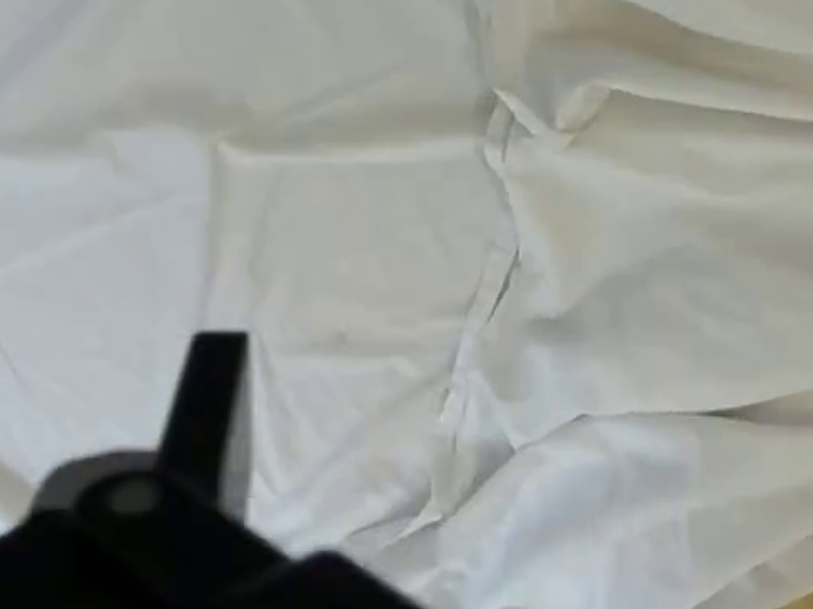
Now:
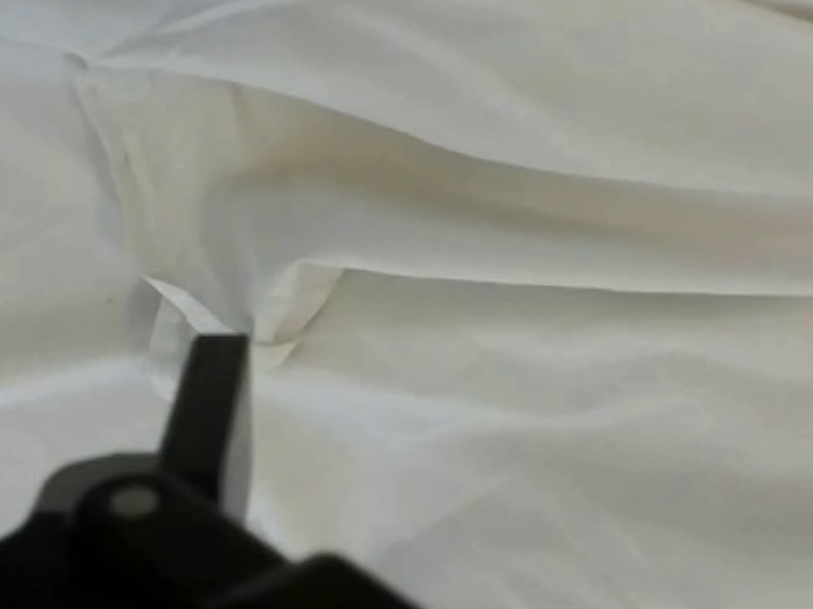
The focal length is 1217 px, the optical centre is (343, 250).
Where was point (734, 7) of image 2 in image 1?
out of view
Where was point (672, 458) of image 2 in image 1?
[798, 226]
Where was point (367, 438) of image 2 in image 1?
[611, 200]
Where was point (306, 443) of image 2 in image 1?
[573, 200]
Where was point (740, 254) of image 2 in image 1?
out of view
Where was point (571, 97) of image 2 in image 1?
out of view
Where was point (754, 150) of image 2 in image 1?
out of view
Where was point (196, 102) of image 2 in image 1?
out of view
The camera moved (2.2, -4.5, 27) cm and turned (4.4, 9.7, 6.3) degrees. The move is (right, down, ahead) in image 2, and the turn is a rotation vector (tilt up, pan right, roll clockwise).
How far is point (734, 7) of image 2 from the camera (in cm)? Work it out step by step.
Same point in image 1: out of view, so can't triangulate
Depth by eye: about 28.8 cm
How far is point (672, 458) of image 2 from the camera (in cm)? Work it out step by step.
Same point in image 1: (798, 226)
Lens distortion: small
Without the rotation = (798, 226) rotated by (-4.4, -9.7, -6.3) degrees = (575, 282)
Parallax in y = 282 - 458 = -176 px
Pixels from centre = 282 - 250 = 32 px
Depth = (focal length * move down - pixels from centre * move ahead) / parallax = (1217 * (-4.5) - 32 * 27) / (-176) = (-5476.5 - 864) / (-176) = -6340.5 / (-176) = 36.0 cm
